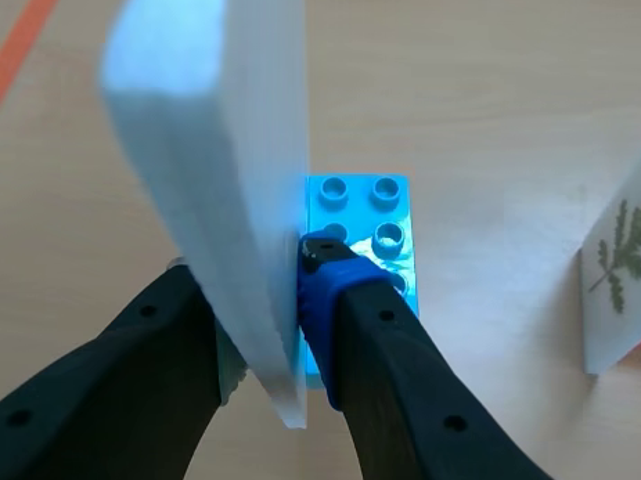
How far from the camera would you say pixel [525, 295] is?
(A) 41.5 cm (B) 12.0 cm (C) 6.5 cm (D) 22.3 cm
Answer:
D
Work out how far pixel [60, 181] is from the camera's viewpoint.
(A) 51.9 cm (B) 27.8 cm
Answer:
B
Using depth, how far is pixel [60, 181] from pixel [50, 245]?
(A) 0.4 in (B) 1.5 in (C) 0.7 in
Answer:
B
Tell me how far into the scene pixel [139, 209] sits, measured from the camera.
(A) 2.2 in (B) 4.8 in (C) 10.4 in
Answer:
C
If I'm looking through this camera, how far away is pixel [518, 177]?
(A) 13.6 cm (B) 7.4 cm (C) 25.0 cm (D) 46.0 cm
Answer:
C
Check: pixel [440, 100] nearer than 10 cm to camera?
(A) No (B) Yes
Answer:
A
